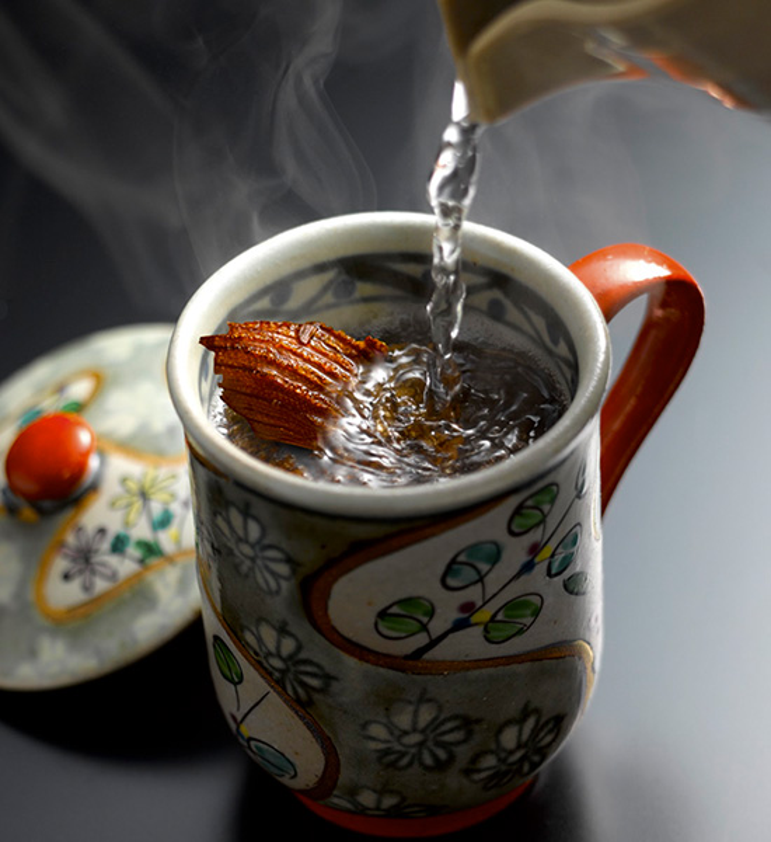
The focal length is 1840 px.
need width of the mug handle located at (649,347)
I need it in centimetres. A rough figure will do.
2
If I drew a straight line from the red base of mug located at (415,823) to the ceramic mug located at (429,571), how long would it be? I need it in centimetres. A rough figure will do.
8
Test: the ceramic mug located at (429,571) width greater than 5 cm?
yes
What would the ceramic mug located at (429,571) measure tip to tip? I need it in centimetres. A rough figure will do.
11
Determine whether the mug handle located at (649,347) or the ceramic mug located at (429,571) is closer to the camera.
ceramic mug
